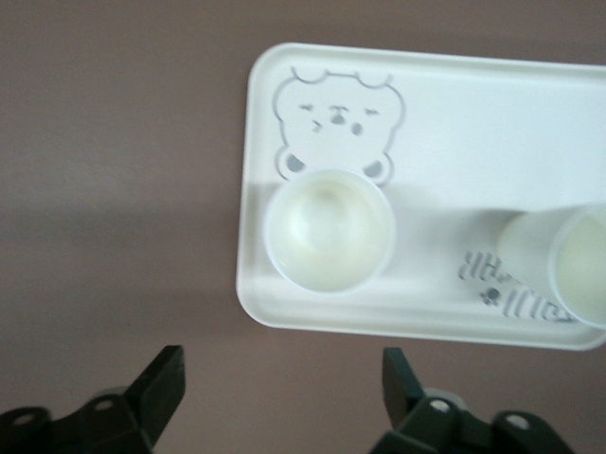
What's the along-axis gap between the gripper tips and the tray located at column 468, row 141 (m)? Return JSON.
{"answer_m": 0.137}
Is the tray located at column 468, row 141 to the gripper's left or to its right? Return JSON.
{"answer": "right"}
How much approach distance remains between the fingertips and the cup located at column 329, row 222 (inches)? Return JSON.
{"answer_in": 5.4}
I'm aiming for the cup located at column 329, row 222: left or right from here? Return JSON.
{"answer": "right"}
